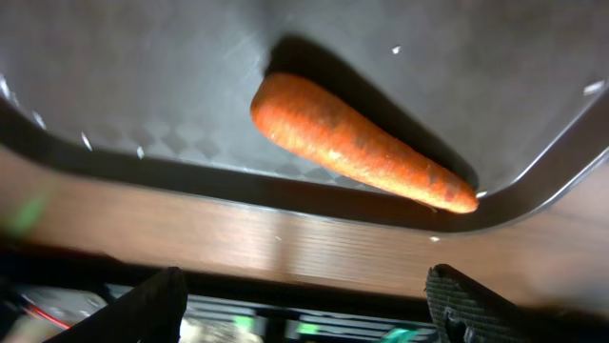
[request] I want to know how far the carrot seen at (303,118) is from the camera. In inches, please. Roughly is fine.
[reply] In camera coordinates, the carrot seen at (303,118) has a depth of 5in.
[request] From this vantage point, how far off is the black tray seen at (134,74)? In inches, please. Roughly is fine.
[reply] The camera is separated from the black tray seen at (134,74) by 5in.
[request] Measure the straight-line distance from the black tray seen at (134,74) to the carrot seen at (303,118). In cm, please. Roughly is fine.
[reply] As the crow flies, the black tray seen at (134,74) to the carrot seen at (303,118) is 8cm.
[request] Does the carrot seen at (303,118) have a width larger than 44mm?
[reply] no
